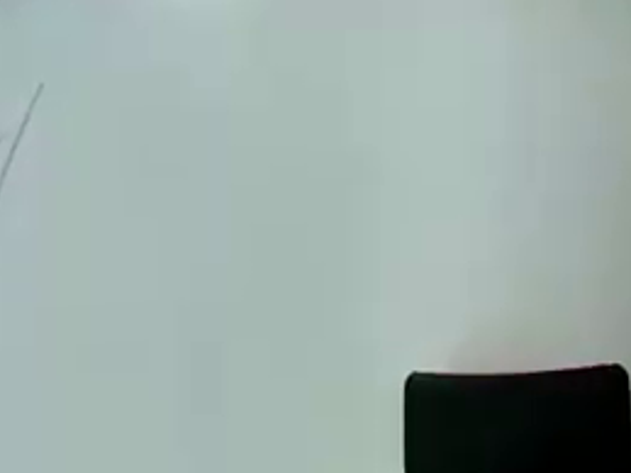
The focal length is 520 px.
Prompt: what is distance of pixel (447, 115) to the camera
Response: 18cm.

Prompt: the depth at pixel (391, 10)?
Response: 21cm.

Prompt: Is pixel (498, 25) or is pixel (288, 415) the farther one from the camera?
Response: Pixel (498, 25).

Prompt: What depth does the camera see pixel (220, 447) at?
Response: 17cm.

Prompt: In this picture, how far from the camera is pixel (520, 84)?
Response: 17cm.

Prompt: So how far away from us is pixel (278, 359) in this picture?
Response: 17cm.

